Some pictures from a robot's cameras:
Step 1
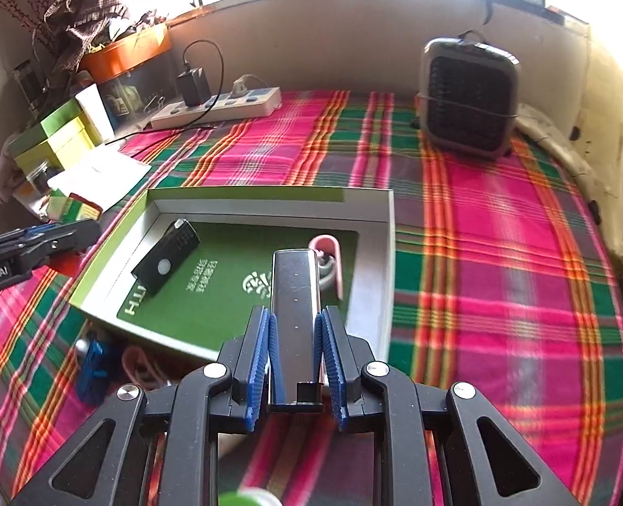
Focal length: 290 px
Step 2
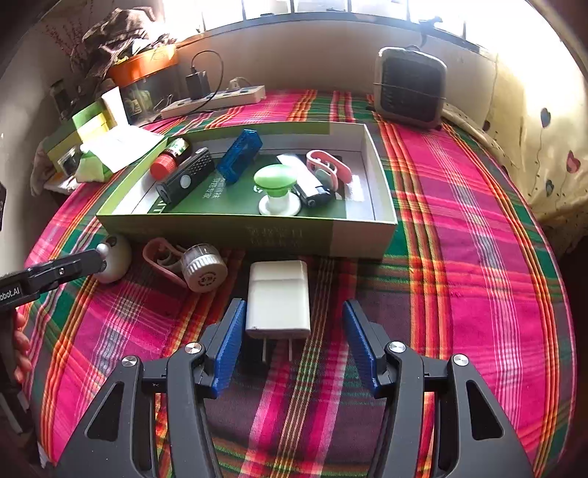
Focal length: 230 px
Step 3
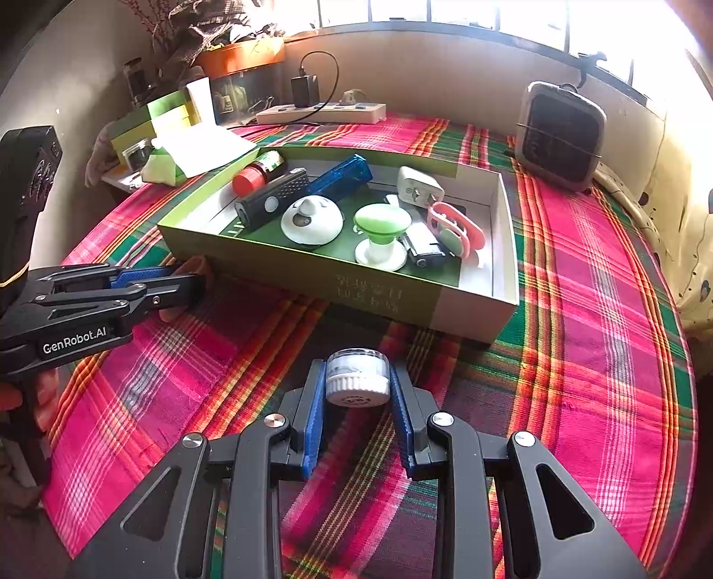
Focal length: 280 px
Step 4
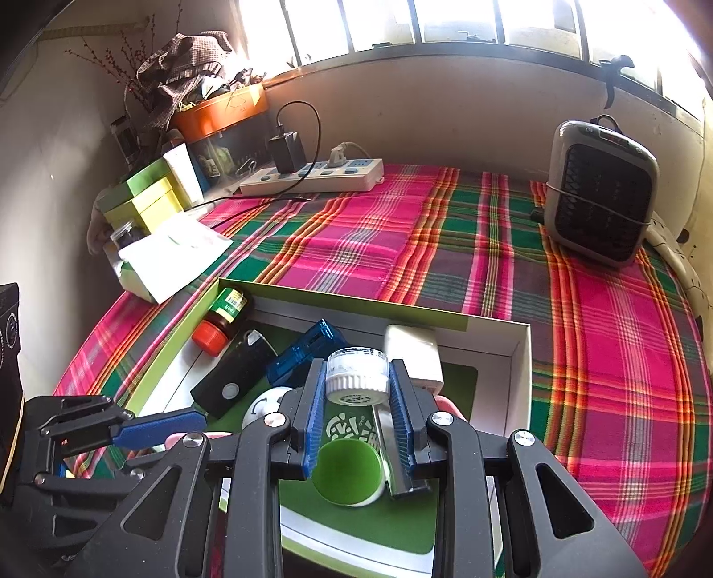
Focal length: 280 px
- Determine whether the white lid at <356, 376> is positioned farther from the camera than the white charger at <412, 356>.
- No
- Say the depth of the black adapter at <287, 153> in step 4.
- I'd estimate 39.1cm.
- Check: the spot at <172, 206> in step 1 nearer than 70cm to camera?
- Yes
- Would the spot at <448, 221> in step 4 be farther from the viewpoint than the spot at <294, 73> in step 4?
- No
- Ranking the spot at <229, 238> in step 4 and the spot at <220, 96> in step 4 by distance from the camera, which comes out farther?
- That's the spot at <220, 96> in step 4.
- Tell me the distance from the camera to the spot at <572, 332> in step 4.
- 16.0cm or so.
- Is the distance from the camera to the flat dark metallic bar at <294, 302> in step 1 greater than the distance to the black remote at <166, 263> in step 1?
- No
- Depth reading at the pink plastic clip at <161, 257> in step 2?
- Around 14.4cm.
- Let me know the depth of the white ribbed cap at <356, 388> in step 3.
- Depth: 10.1cm.
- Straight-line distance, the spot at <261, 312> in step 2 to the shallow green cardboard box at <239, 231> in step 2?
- 5.5cm or so.
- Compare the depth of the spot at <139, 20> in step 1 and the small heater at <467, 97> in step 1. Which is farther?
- The spot at <139, 20> in step 1 is further.
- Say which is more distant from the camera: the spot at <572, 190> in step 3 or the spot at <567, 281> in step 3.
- The spot at <572, 190> in step 3 is farther.
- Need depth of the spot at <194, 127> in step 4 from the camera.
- Its depth is about 43.0cm.
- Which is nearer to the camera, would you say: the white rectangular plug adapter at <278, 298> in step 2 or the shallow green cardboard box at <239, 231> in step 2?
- The white rectangular plug adapter, by the look of it.
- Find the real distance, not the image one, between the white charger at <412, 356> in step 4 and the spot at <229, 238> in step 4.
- ~30.8cm
